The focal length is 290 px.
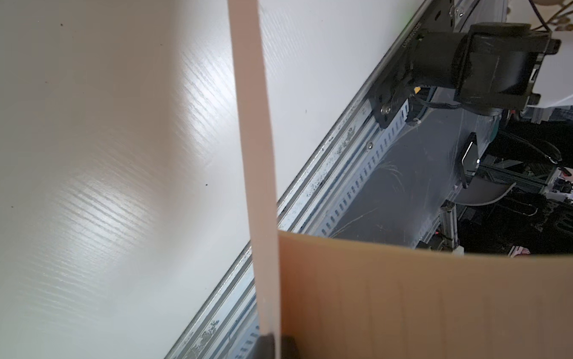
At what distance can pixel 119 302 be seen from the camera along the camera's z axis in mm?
241

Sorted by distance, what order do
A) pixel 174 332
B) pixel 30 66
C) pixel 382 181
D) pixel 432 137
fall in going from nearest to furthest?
pixel 30 66 → pixel 174 332 → pixel 382 181 → pixel 432 137

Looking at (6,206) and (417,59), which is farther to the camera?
(417,59)

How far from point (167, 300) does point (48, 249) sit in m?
0.12

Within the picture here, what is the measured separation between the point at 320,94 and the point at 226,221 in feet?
0.54

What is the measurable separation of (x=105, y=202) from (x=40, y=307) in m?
0.09

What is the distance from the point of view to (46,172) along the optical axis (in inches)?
6.96

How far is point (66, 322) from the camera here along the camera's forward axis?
216 mm

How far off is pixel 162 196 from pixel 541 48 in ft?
1.28

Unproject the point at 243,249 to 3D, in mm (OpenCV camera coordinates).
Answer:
(-49, 75, 322)

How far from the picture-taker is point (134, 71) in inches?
7.58

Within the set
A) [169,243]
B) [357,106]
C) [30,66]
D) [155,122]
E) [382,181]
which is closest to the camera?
[30,66]

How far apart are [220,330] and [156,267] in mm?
130

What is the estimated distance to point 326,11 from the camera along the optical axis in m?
0.29

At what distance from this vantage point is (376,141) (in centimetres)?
42.7

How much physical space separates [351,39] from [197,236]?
0.26 meters

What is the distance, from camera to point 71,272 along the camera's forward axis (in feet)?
0.68

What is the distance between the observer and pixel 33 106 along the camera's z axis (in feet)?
0.54

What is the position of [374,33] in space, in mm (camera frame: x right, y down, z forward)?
(103, -161, 346)

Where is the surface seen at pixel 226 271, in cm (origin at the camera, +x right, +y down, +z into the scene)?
(-6.8, 9.8, 31.8)

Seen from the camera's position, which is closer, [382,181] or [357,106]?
[357,106]

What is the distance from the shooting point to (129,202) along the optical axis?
0.22 metres

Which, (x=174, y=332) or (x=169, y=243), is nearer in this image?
(x=169, y=243)
